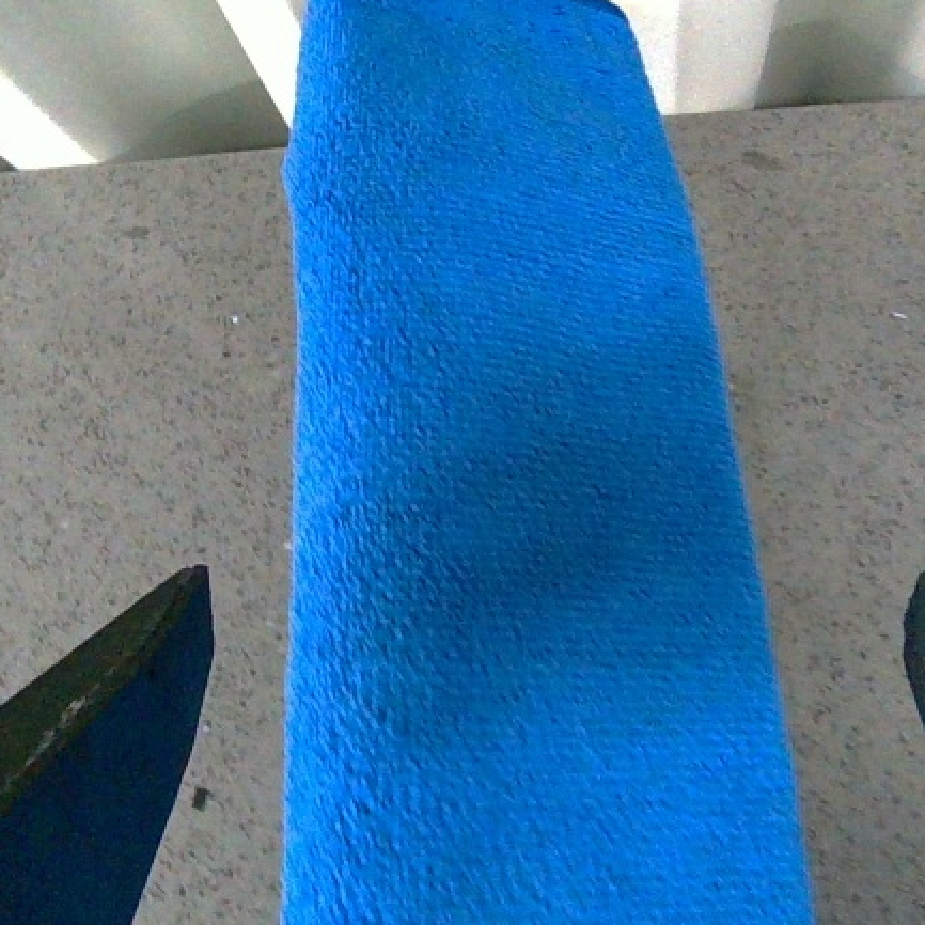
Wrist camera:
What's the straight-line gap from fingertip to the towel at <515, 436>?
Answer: 69 millimetres in a straight line.
